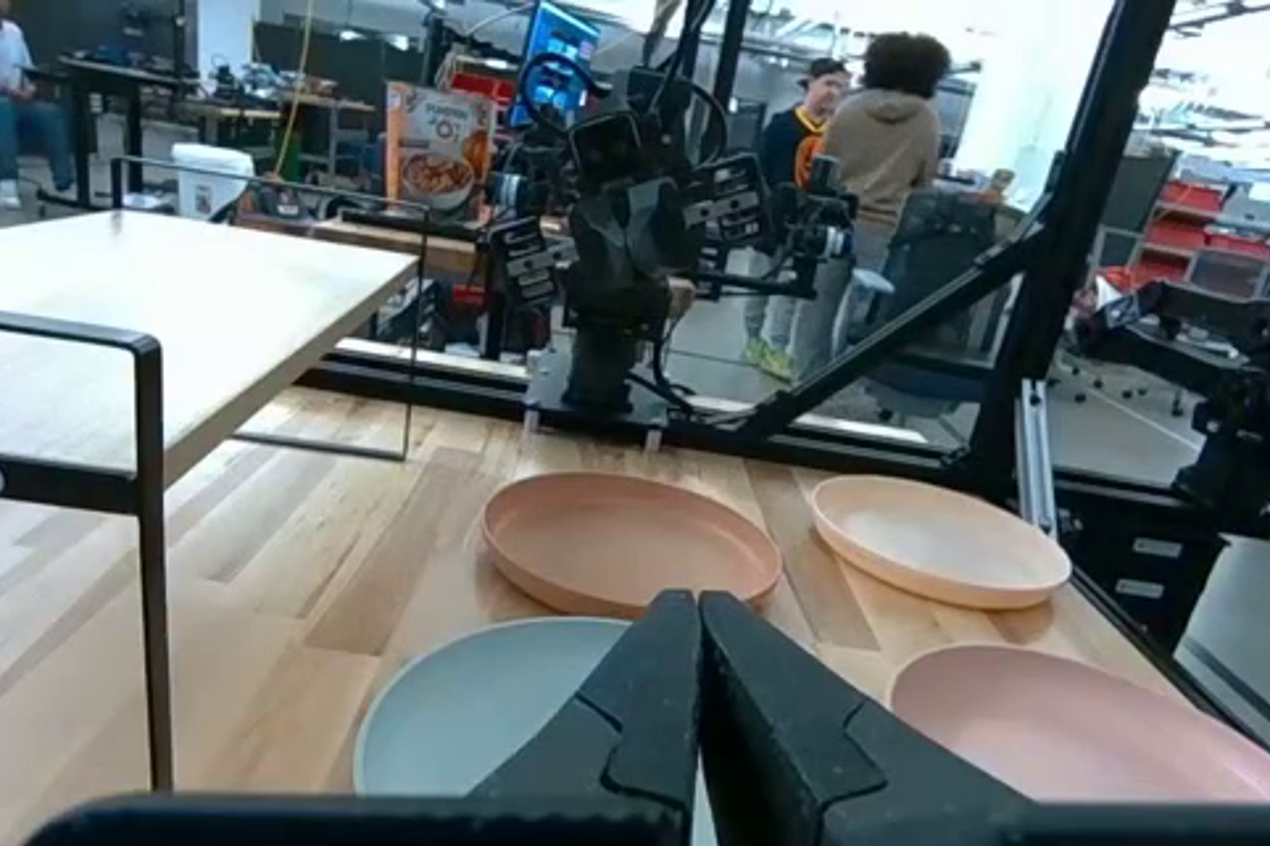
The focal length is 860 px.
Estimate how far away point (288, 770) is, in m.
0.34
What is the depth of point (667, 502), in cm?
64.1
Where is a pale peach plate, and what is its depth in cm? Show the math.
Position in the image: (923, 536)
Edges: (811, 507), (1065, 580)
Apparent span = sqrt((1065 - 811)^2 + (580 - 507)^2) = 264 px
Actual span: about 18.8 cm
Depth = focal length * actual span / apparent span = 860 * 18.8 / 264 = 61.2 cm
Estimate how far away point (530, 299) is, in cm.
61.7
